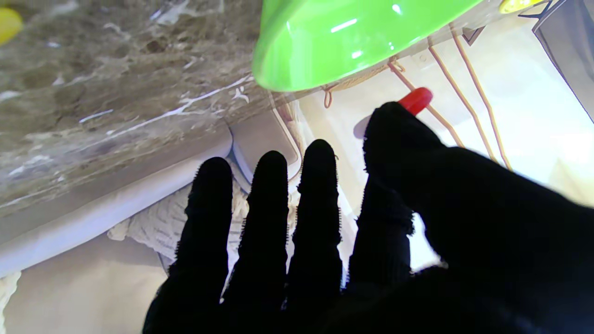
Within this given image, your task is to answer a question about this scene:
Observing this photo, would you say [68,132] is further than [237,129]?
No

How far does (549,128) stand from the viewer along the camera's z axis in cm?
56.0

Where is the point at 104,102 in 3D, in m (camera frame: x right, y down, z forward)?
(-0.144, -0.046, 0.187)

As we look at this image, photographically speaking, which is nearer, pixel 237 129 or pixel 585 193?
pixel 237 129

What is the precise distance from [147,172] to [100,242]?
128 mm

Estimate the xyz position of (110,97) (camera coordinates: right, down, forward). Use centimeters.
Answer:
(-13.6, -4.8, 18.3)

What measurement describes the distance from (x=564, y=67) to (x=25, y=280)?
3.900ft

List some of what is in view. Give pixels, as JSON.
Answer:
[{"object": "small red-tipped wrapped candy", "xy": [416, 99]}]

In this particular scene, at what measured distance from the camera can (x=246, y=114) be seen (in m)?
0.401

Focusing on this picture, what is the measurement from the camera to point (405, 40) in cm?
17.6

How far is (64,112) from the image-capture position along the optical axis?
0.581 feet

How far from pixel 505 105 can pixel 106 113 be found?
71.0cm

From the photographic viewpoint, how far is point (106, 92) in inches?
6.84

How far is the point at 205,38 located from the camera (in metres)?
0.162

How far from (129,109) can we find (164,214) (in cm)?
23.6

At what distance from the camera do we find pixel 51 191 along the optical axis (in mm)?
354

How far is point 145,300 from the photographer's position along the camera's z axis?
36.3 centimetres
